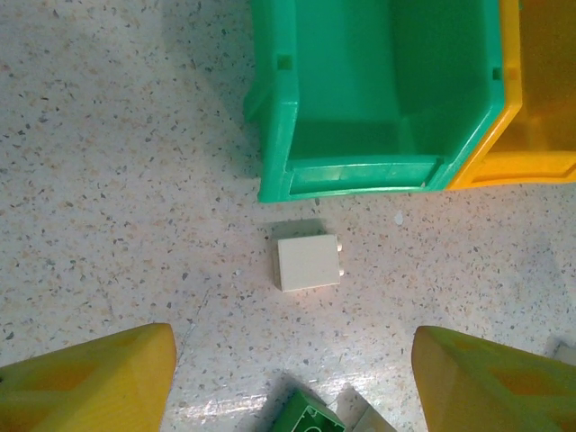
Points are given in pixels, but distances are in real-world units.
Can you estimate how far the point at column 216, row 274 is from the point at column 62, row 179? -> 0.099 metres
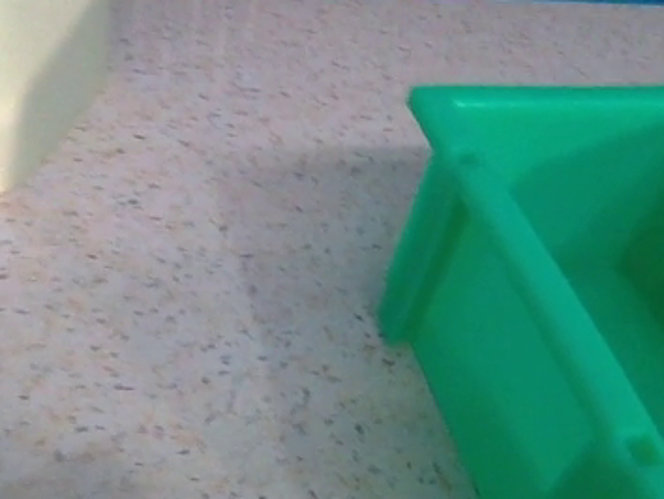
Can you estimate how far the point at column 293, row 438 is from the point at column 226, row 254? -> 0.080 metres
